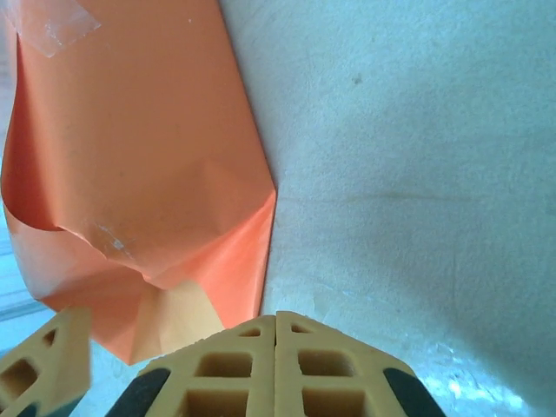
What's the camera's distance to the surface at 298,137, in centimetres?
around 12.1 cm
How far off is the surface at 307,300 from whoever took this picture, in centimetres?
around 12.9 cm
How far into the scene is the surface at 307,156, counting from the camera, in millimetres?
around 119 mm
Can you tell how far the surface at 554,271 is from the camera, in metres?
around 0.072 m
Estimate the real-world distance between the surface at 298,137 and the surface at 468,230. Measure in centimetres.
around 6.2 cm
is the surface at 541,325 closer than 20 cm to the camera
yes
